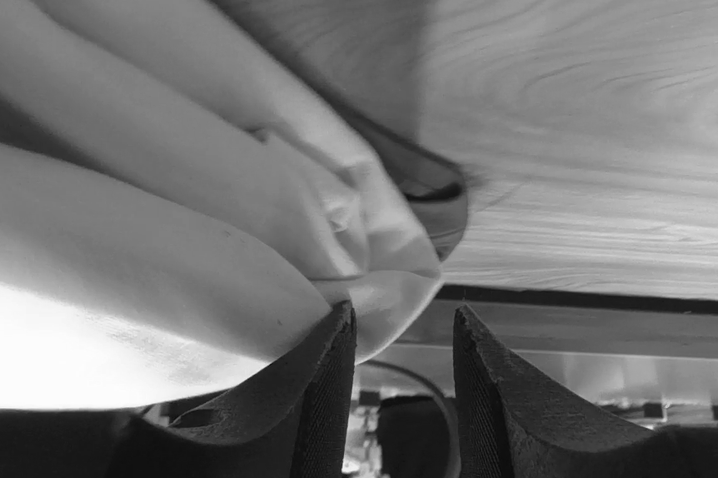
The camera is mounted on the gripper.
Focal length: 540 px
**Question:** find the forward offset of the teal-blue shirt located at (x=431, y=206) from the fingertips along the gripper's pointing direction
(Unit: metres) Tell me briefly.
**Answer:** The teal-blue shirt located at (x=431, y=206): 0.037 metres.

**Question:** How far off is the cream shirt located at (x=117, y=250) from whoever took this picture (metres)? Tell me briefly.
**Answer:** Somewhere near 0.090 metres.

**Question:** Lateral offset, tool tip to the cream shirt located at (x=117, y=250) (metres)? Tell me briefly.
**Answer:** Close to 0.047 metres to the left.

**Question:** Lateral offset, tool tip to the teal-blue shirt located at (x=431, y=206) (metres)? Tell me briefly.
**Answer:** Close to 0.008 metres to the right.

